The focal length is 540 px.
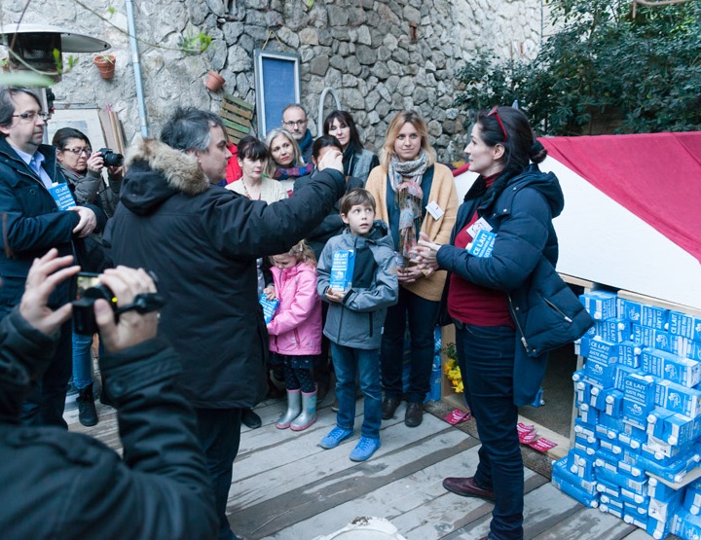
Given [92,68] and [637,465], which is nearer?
[637,465]

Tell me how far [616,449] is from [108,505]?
2424 millimetres

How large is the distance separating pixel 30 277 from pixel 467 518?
87.2 inches

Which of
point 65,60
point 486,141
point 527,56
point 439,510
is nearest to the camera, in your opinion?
point 486,141

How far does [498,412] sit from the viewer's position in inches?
87.2

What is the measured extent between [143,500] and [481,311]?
1.65 meters

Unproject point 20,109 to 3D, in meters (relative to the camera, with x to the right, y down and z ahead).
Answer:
(-1.53, -0.75, 2.49)

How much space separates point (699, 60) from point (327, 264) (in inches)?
172

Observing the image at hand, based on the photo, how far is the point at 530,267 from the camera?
6.55ft

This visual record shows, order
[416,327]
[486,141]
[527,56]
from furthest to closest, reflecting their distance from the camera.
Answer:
[527,56] > [416,327] > [486,141]

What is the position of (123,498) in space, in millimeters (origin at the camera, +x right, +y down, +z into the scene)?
(-328, 330, 772)

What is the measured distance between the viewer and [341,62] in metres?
6.00

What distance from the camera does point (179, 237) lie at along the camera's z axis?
182cm

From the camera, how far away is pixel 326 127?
12.7 ft

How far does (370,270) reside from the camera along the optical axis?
120 inches

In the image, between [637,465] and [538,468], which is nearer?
[637,465]

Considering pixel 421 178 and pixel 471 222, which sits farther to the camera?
pixel 421 178

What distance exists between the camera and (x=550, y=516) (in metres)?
2.54

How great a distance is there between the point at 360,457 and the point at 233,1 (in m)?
4.36

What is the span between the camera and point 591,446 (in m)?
2.62

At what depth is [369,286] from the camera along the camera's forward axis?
10.00 ft

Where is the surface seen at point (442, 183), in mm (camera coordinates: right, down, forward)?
(569, -536, 3311)

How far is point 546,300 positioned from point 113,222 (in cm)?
176
